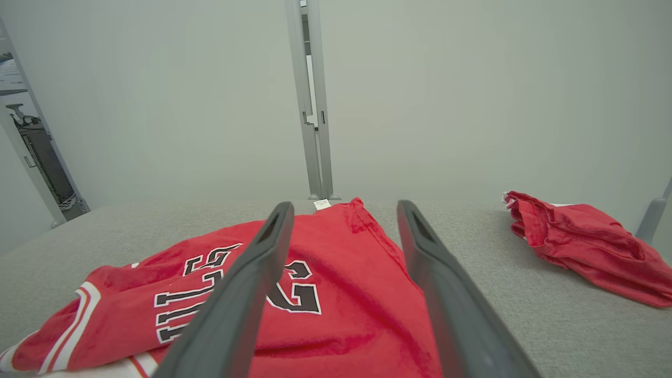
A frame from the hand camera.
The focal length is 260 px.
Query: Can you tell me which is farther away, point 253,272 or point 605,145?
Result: point 605,145
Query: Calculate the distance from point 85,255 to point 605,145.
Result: 115.7 cm
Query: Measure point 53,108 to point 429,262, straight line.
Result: 134.7 cm
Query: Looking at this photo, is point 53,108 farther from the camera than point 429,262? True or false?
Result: true
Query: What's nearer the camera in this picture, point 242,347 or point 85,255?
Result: point 242,347
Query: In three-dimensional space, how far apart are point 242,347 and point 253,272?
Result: 1.9 cm
